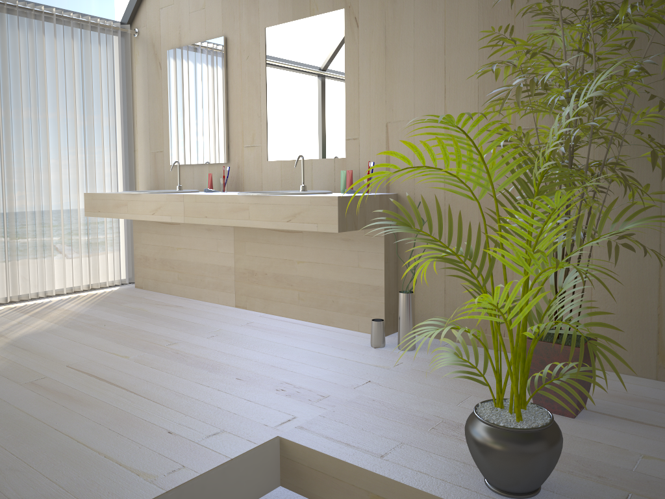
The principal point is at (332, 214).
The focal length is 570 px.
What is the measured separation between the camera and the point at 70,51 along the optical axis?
425cm

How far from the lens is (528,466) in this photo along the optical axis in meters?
1.46

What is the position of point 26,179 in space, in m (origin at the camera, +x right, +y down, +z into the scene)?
(-2.16, -0.25, 4.06)

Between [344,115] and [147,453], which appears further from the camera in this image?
[344,115]

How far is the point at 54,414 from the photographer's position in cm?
212

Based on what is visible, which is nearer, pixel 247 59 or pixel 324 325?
pixel 324 325

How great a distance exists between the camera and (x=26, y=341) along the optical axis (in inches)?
122

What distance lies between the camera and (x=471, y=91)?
9.41ft

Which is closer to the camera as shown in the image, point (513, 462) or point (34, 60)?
point (513, 462)

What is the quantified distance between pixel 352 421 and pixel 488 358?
608 millimetres

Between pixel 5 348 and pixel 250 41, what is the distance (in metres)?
2.34

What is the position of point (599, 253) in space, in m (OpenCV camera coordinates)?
(1.18, 0.17, 2.53)

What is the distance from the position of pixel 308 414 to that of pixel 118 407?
2.39 feet

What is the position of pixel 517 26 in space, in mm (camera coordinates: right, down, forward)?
(870, -888, 2707)

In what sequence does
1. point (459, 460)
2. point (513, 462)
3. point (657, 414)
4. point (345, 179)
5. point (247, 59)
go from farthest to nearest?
point (247, 59) → point (345, 179) → point (657, 414) → point (459, 460) → point (513, 462)

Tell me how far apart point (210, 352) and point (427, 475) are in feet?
4.93

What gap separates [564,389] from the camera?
2.04 meters

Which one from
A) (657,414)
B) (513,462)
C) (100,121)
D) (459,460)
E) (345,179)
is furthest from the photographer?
(100,121)

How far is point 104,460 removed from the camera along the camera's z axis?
177cm

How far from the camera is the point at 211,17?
13.4ft

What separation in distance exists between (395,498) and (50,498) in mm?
945

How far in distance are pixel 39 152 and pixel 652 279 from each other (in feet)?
12.7

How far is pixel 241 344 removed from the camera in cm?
300
